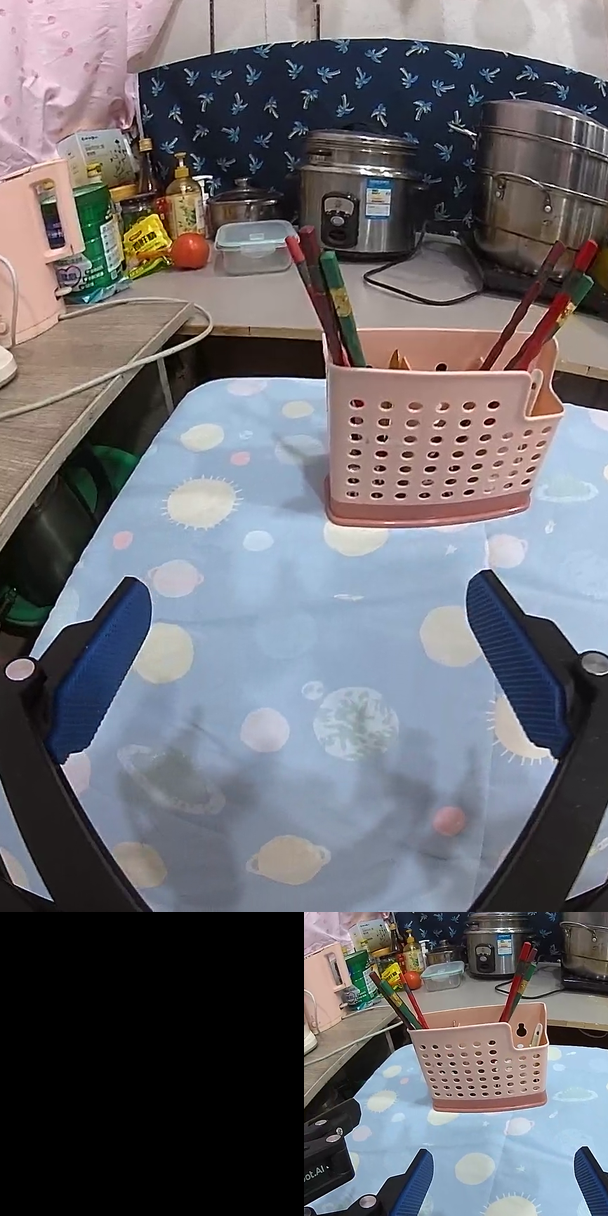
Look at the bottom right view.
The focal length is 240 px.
Question: Note to self: check how much farther the point at <309, 1013> is from the camera than the point at <484, 1018>.
Options: 47 cm | 28 cm
Answer: 28 cm

Question: Work out which of the point at <365, 1172> and the point at <365, 1130> is closer to the camera.
Options: the point at <365, 1172> | the point at <365, 1130>
Answer: the point at <365, 1172>

Question: How far from the point at <471, 969> is the point at <484, 1018>?
Options: 41 cm | 59 cm
Answer: 59 cm

Question: Distance of the point at <564, 972> from the lens?
Options: 35 cm | 50 cm | 24 cm | 71 cm
Answer: 71 cm

Question: Where along the depth axis is the point at <571, 1072>, counting from the camera?
Options: 41 cm | 19 cm
Answer: 41 cm

